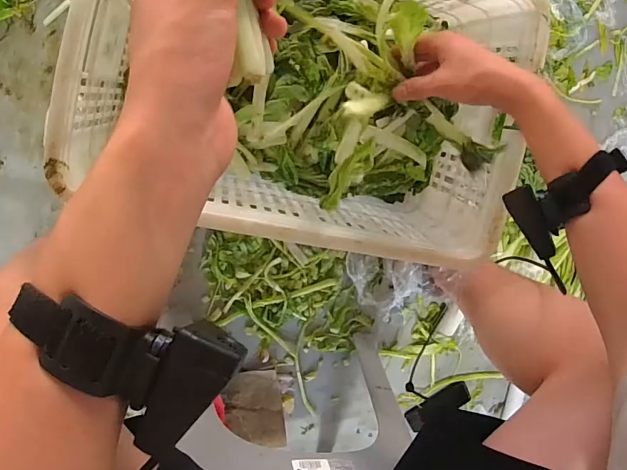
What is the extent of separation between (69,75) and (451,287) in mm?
594

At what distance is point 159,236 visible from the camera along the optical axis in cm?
18.0

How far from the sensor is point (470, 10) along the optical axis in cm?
54.6

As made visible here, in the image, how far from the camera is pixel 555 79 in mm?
788

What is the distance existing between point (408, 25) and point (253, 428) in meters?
0.787

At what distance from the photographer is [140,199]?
0.169 meters

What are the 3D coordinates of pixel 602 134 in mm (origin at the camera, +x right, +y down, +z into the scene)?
(693, -241, 870)

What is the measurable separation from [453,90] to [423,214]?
312 millimetres

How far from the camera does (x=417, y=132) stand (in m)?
0.626

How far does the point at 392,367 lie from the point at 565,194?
0.695 m

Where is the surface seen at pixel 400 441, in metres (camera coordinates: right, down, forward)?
(0.122, 0.299, 0.577)

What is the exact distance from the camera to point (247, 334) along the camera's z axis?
0.816 meters

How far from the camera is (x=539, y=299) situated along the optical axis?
490 millimetres

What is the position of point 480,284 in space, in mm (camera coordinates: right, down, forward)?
(228, 70, 570)

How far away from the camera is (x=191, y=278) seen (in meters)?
0.750

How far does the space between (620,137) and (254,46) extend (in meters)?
1.037

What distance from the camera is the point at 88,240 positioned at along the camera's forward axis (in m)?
0.160

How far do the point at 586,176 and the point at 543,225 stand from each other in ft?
0.206
